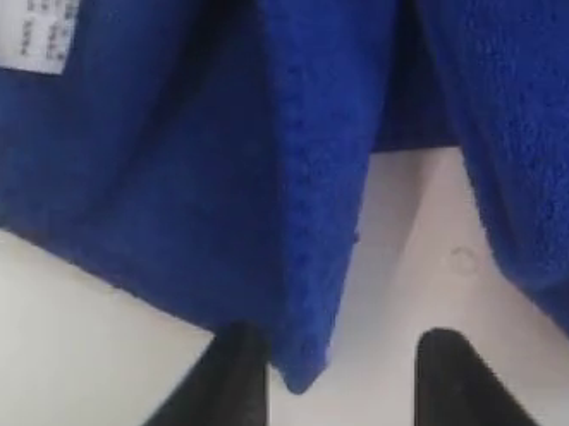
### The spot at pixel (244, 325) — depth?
Looks like 11.4 centimetres.

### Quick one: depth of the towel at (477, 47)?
It's 15.4 centimetres away.

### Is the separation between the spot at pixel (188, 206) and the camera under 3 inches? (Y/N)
N.

